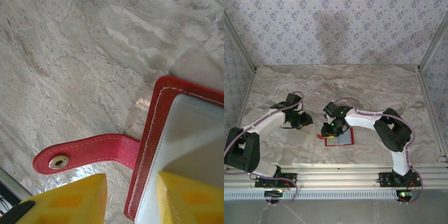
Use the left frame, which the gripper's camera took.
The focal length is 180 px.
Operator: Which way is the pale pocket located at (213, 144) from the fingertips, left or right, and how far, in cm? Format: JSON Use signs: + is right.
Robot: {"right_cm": 3.3}
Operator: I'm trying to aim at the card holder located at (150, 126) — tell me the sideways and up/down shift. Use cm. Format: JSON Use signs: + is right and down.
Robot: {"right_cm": 0.9, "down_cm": -2.8}
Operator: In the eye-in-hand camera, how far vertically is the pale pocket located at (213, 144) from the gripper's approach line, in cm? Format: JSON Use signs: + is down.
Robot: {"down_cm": -2.8}
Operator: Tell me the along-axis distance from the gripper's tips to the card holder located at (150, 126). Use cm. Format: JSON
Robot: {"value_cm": 0.8}
